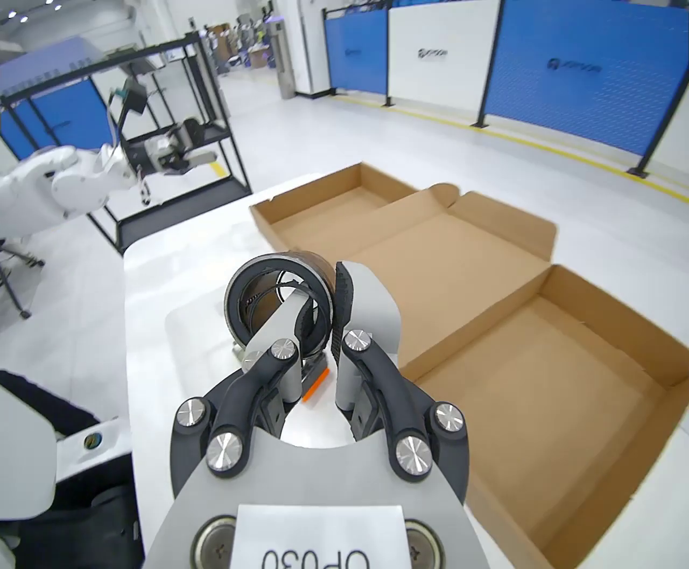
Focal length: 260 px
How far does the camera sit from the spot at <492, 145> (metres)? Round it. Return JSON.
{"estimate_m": 2.3}
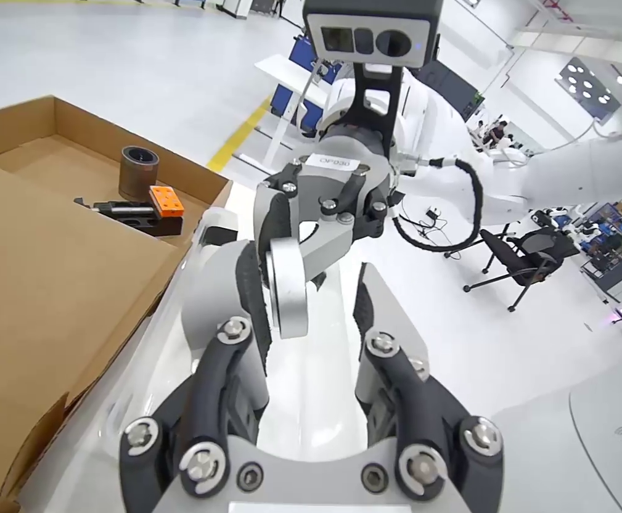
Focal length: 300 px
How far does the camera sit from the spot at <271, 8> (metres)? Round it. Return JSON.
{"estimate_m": 6.1}
